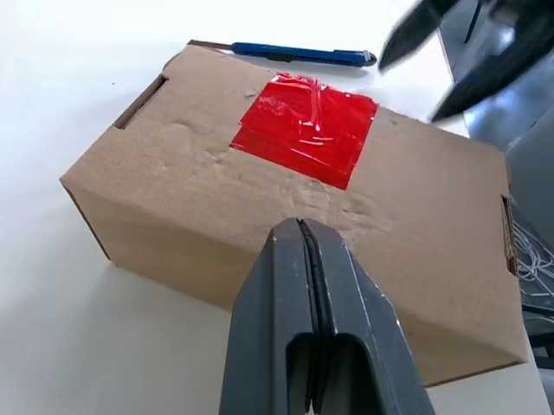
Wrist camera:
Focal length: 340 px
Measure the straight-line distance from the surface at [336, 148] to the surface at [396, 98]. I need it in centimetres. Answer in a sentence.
The segment joining the surface at [336, 148] and the surface at [396, 98] has a length of 14.8 cm.
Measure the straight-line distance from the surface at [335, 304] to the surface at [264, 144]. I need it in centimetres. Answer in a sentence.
The segment joining the surface at [335, 304] and the surface at [264, 144] has a length of 8.6 cm.
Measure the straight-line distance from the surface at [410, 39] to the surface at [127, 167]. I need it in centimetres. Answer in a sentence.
The segment joining the surface at [410, 39] and the surface at [127, 167] has a length of 19.1 cm.
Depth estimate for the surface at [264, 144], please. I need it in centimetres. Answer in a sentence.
Seen from the camera, the surface at [264, 144] lies at a depth of 13.7 cm.
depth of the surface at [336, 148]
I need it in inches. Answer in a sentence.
The surface at [336, 148] has a depth from the camera of 5.6 in.
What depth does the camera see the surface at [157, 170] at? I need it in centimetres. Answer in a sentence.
Relative to the camera, the surface at [157, 170] sits at a depth of 12.2 cm.
